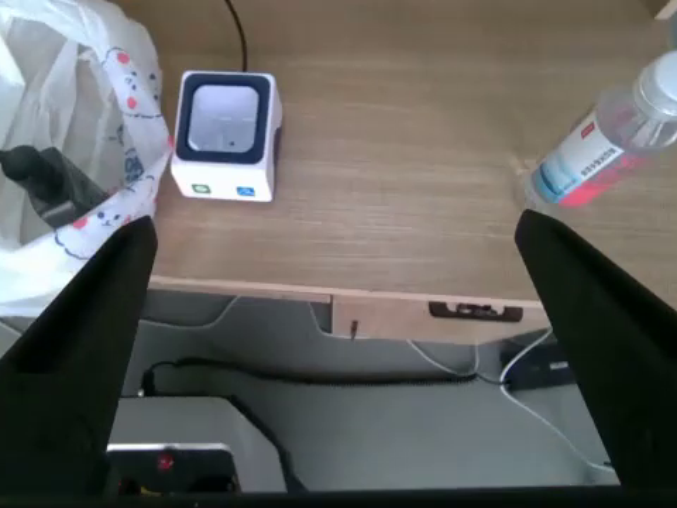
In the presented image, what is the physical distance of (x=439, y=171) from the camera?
47.9cm

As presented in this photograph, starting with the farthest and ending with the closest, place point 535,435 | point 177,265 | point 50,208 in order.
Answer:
point 535,435, point 177,265, point 50,208

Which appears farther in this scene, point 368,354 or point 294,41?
point 368,354

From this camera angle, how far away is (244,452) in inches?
33.84

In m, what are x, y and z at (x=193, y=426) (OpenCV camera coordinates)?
(-0.280, 0.334, 0.873)

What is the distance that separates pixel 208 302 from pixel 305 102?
0.743m

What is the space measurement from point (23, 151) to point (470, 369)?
3.228 feet

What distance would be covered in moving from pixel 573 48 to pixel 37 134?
0.586m

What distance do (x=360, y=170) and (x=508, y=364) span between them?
0.769 m

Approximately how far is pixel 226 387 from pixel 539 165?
855 millimetres

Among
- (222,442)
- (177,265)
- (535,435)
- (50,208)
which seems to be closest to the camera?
(50,208)

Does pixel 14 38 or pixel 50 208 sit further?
pixel 14 38

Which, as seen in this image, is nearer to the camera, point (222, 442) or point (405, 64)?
point (405, 64)

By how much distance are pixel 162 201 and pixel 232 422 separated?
1.874ft

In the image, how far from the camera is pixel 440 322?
25.91 inches

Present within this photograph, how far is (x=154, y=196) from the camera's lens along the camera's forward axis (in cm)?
42.1

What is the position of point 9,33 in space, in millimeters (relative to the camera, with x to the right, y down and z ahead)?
(-356, -239, 464)

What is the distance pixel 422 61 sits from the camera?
0.515 meters

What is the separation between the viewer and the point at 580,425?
1061mm

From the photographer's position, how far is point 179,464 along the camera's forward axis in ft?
2.862

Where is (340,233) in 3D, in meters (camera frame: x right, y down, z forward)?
(0.001, -0.021, 0.457)

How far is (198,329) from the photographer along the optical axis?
1.089 m

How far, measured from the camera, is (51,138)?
46.2 centimetres
